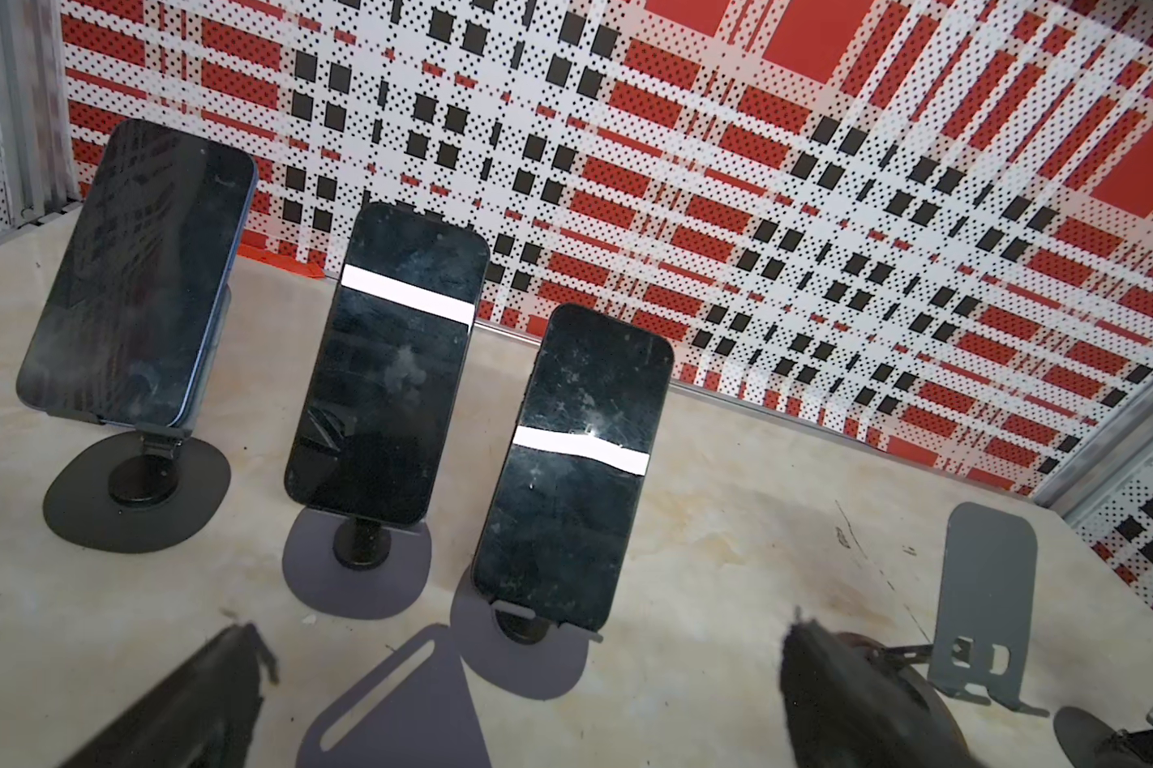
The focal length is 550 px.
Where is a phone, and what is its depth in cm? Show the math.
Position in the image: (409, 292)
Opposite edges: (319, 347), (457, 383)
Apparent size = sqrt((457 - 319)^2 + (383 - 347)^2) = 143 px
Physical size ≈ 7.1 cm
Distance from the camera = focal length * physical size / apparent size = 550 * 7.1 / 143 = 27.3 cm
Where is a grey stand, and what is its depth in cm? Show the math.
Position in the image: (366, 591)
Opposite edges: (282, 556), (427, 576)
Apparent size = sqrt((427 - 282)^2 + (576 - 556)^2) = 146 px
Physical size ≈ 8.2 cm
Distance from the camera = focal length * physical size / apparent size = 550 * 8.2 / 146 = 30.9 cm
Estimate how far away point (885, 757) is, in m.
0.067
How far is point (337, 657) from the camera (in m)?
0.273
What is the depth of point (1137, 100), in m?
0.492
